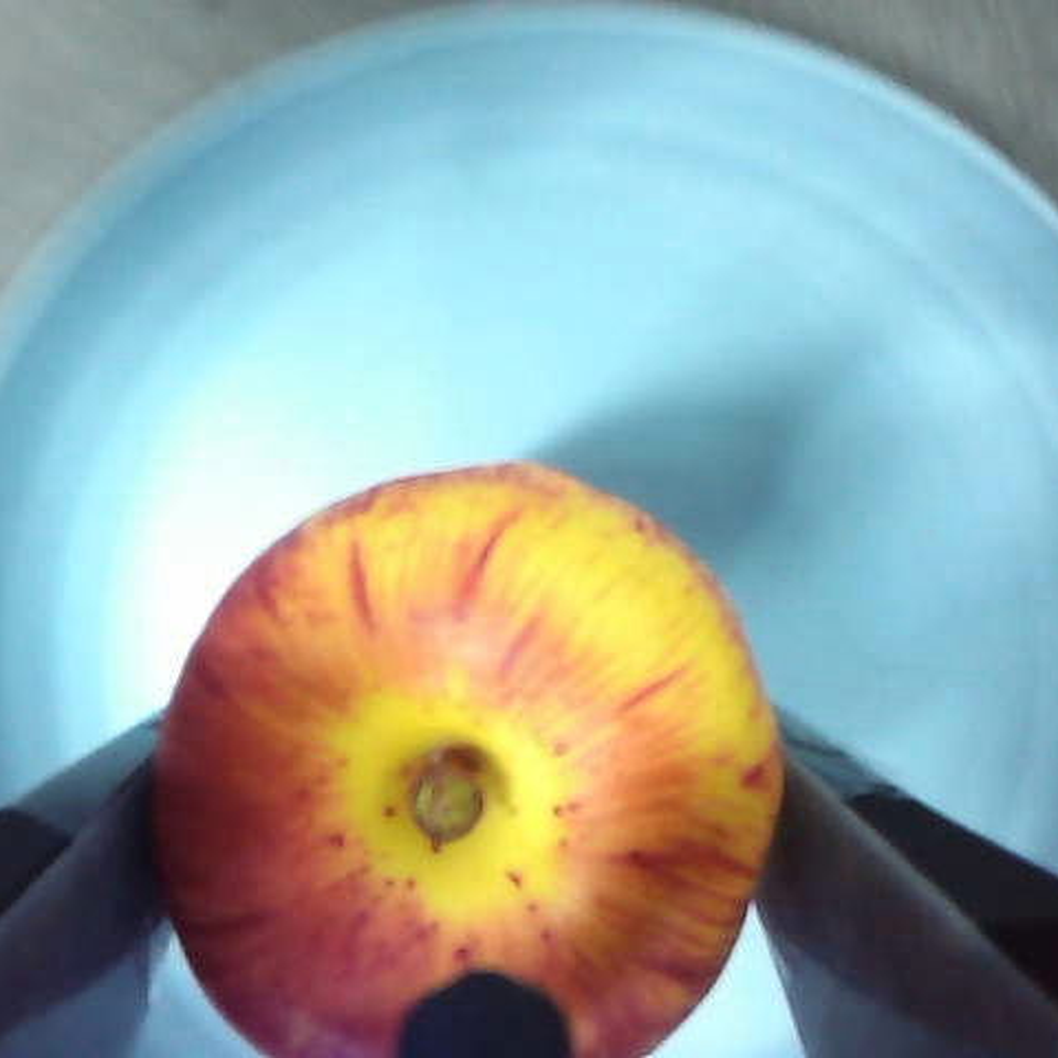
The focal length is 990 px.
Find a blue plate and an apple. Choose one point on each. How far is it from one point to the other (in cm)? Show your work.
Blue plate: at (655, 252), depth ≈ 16.7 cm
Apple: at (468, 739), depth ≈ 9.7 cm
Difference in the image plane ≈ 7.4 cm
Depth difference = 16.7 - 9.7 = 7.0 cm
Straight-line distance = sqrt(difference in the image plane^2 + depth difference^2) = sqrt(7.4^2 + 7.0^2) = 10.2 cm
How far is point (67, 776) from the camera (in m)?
0.10
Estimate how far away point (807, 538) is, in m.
0.17
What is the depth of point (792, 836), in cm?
10.8
